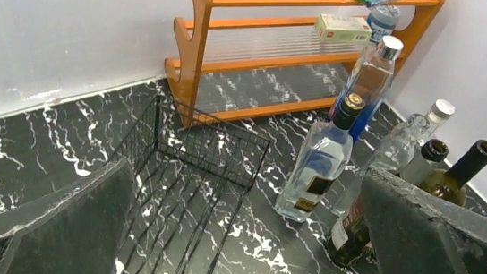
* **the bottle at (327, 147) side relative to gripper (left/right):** Right.
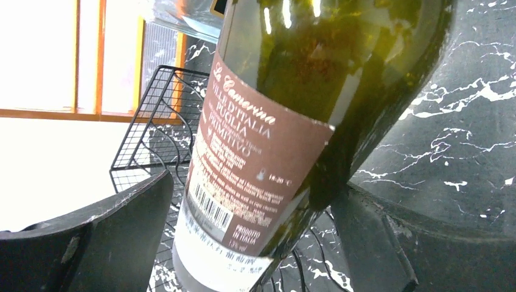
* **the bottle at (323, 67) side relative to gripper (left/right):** Right.
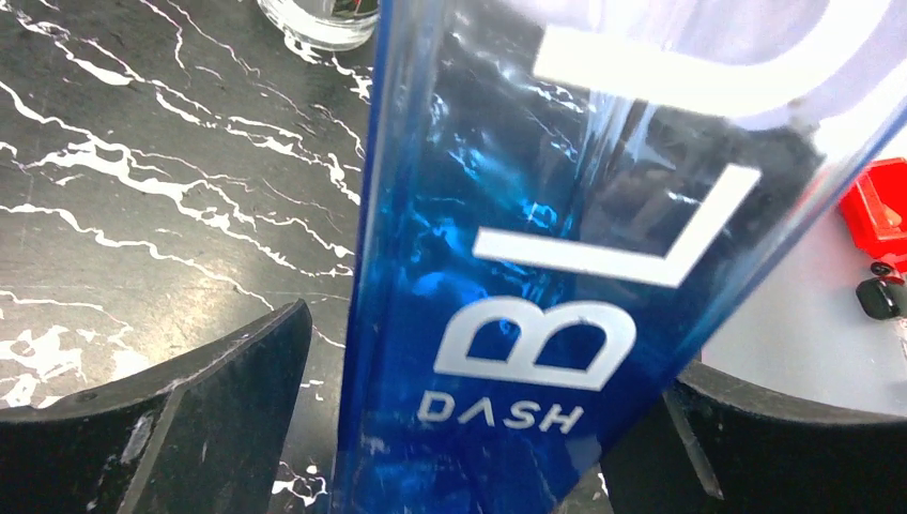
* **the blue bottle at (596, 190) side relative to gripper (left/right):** Right.
